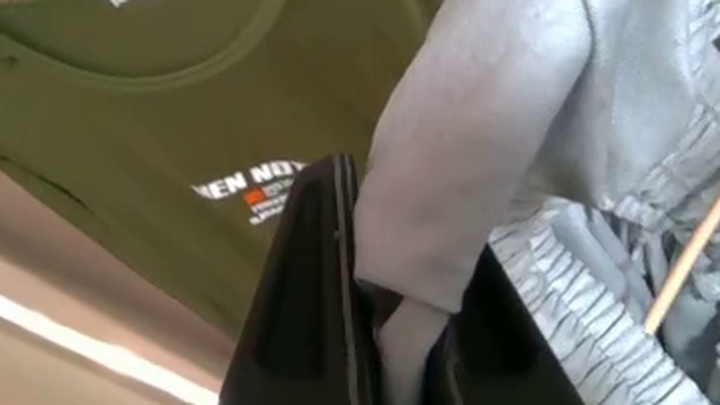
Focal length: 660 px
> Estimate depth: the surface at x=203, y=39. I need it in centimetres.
43.3 cm from the camera.
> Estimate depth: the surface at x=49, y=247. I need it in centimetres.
61.2 cm from the camera.
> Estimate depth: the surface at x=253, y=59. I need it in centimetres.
44.3 cm from the camera.
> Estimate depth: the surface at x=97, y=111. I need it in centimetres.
49.2 cm from the camera.
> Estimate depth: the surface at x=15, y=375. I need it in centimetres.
62.5 cm from the camera.
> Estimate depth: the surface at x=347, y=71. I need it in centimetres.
44.7 cm from the camera.
